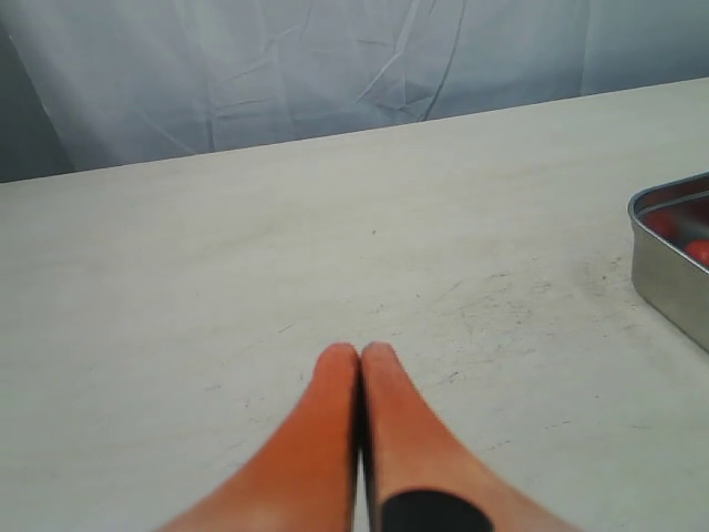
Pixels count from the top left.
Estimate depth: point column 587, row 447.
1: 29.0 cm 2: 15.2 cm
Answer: 1
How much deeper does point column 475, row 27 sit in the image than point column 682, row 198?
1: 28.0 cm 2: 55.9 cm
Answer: 1
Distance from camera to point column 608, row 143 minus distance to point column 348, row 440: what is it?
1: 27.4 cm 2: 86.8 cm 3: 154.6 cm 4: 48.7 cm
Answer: 4
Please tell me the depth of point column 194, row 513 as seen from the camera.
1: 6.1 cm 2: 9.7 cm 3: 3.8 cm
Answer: 1
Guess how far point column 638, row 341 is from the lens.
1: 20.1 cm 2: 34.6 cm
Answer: 2
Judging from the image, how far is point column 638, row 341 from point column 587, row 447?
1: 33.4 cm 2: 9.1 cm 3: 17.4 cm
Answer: 2
